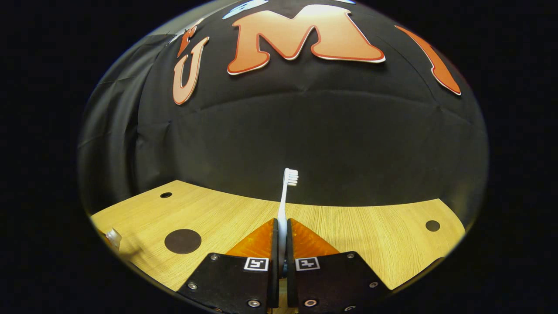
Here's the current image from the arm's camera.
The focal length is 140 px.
Tell me how far into the scene the toothbrush near 282,213 sits, measured from the camera.
Maybe 144 millimetres.
Does the camera see pixel 325,136 from a shorter distance than pixel 351,109? Answer yes or no.
no
300 millimetres — is pixel 364,91 closer than that to the camera? Answer yes or no.
yes
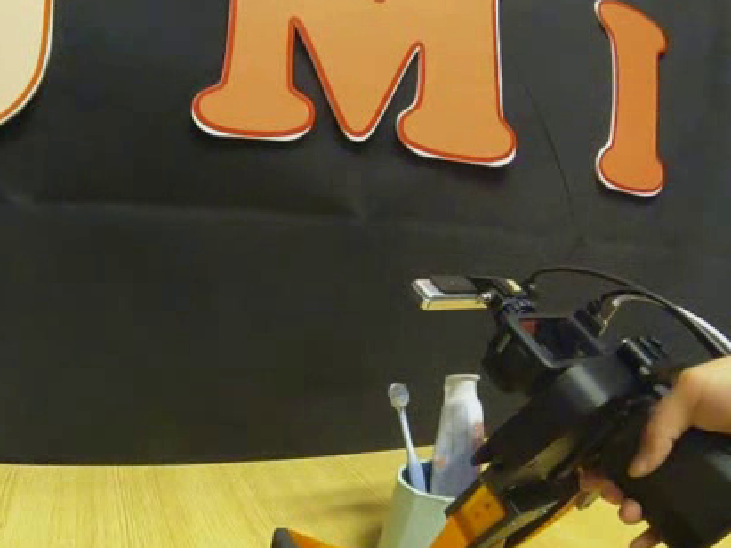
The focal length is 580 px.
Tell me how far into the scene the light wooden bench near 63,511 sits, measured from the camera.
Maybe 443 millimetres.
200 millimetres — is pixel 450,477 closer than that to the camera? Answer yes or no.
no
